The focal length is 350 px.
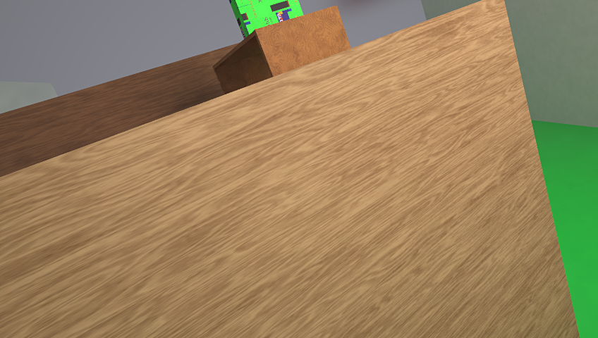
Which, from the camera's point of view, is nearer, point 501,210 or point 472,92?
point 472,92

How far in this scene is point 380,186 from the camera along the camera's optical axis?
1.852 feet

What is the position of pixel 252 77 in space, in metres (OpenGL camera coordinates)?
(-0.181, 0.353, -1.371)

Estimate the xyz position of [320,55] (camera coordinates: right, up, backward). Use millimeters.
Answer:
(62, 327, -1025)

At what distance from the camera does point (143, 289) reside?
38.8 cm

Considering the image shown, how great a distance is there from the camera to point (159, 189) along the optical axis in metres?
0.40

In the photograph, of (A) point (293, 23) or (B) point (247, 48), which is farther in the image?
(B) point (247, 48)

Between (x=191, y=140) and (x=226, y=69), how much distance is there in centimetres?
98.1

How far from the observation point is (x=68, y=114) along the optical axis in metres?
1.22

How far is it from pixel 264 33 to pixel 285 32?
0.06 m

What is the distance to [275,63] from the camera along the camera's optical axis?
0.96 metres

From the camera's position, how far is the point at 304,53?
100.0cm

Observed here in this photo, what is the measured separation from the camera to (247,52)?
3.971 feet

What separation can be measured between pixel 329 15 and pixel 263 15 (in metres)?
0.19

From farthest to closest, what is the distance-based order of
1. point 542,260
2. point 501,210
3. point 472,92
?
point 542,260 → point 501,210 → point 472,92

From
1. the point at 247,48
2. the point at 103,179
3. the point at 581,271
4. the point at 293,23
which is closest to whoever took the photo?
the point at 103,179

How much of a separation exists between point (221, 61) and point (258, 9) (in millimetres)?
255

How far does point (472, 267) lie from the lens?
2.265ft

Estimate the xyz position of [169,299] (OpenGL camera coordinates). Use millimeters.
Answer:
(-147, -148, -402)

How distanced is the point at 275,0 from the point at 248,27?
0.388 feet

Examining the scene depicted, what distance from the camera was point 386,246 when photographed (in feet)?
1.88

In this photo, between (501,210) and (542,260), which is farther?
(542,260)

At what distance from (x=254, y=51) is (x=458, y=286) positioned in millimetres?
987
